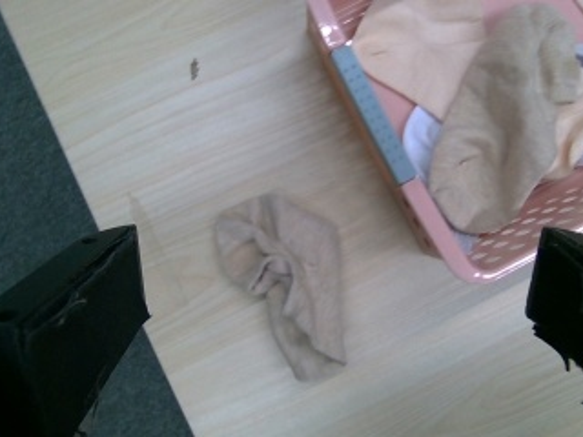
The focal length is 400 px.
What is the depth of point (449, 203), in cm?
25.4
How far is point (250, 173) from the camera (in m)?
0.290
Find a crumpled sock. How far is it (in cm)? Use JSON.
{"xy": [286, 277], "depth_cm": 28.4}
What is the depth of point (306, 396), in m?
0.285
